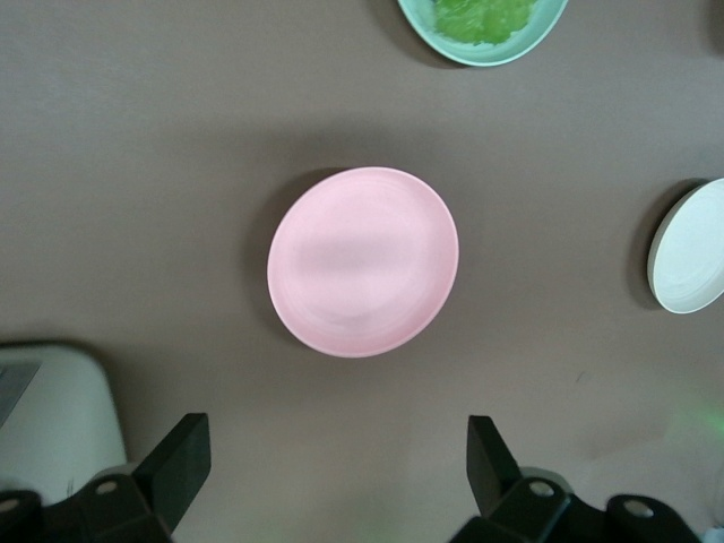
Measured from the camera, the spot at x=361, y=390 is 20.5 in away.
From where the picture was taken, the spot at x=82, y=279 is about 14.8 in away.
The direct distance between the spot at x=668, y=96 and the pink plate at x=363, y=260 works out to 17.1 in.
Relative to the camera, the pink plate at x=363, y=260 sits at a depth of 18.0 in.
